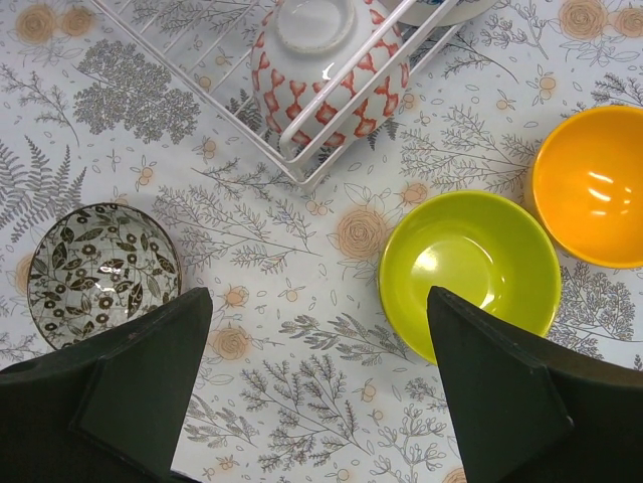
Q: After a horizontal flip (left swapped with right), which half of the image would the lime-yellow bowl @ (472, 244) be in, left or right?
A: left
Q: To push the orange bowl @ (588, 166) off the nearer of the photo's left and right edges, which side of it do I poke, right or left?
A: left
